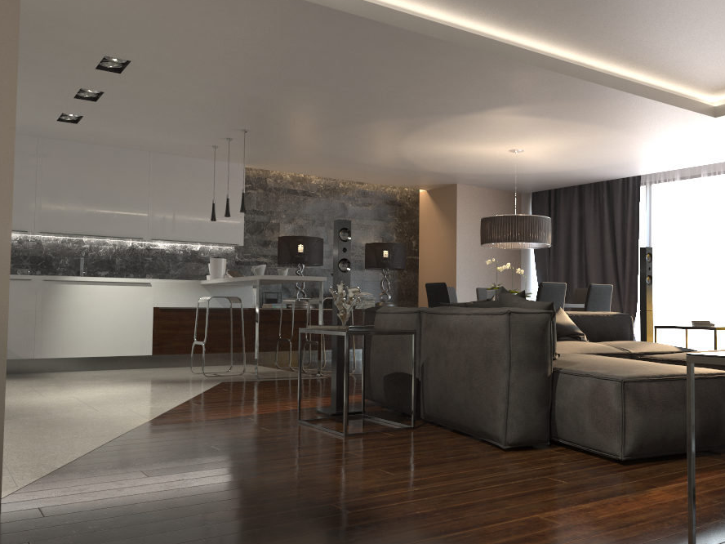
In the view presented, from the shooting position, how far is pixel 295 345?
9222mm

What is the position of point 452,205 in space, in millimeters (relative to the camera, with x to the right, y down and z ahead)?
(1303, -963, 10311)

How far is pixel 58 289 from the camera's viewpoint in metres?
7.97

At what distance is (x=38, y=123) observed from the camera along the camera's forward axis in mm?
7664

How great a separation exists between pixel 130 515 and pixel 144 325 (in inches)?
241

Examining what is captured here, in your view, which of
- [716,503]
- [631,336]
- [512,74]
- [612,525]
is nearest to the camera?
[612,525]

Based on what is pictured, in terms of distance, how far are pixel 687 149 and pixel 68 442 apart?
266 inches

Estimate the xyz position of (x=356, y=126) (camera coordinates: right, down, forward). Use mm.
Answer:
(-52, -1450, 7227)

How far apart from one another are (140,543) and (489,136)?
19.7 feet

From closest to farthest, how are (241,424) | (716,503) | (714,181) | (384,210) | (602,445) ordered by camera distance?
(716,503) → (602,445) → (241,424) → (714,181) → (384,210)

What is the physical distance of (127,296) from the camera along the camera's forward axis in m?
8.29

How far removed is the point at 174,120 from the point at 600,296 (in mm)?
4633

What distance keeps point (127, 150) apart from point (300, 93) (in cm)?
330

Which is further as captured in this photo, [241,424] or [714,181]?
[714,181]

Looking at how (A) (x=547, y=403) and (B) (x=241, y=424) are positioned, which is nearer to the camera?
(A) (x=547, y=403)

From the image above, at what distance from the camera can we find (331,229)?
1032 cm

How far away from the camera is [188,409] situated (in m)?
5.00

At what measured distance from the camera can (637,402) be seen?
303 centimetres

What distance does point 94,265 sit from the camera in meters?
8.79

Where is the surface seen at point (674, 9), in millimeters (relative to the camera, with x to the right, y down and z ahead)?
(2064, -1746, 4545)

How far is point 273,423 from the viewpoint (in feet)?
14.3

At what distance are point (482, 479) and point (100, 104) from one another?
17.7ft

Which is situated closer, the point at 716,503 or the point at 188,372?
the point at 716,503
